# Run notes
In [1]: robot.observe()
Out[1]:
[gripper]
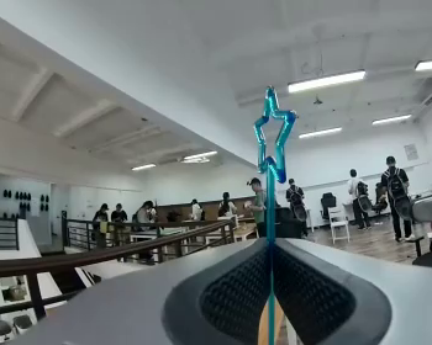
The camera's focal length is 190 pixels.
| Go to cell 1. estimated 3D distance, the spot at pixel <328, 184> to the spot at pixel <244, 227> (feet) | 10.1 |
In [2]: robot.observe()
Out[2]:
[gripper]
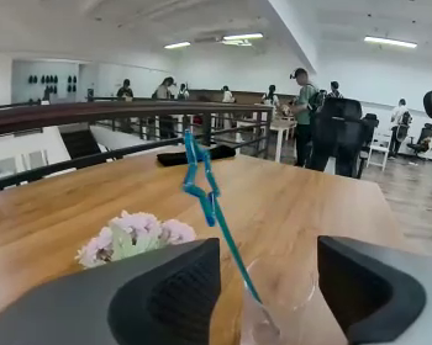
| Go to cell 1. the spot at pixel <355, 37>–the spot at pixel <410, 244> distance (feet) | 11.7 |
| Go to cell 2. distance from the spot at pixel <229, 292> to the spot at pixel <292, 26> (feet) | 9.6 |
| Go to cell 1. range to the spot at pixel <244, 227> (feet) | 11.6 |
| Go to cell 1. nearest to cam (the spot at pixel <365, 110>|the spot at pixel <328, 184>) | spot at pixel <365, 110> |
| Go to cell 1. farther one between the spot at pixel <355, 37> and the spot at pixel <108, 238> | spot at pixel <108, 238> |
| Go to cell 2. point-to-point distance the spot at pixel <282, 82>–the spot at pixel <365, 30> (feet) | 8.3 |
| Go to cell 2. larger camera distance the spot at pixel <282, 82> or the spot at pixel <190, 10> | spot at pixel <282, 82> |
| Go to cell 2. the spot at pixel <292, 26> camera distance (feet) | 6.3 |
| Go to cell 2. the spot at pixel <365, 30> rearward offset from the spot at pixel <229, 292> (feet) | 7.5 |
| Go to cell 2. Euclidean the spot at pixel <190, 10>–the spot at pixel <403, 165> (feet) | 20.1 |
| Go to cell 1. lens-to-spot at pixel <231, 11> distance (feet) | 6.2 |
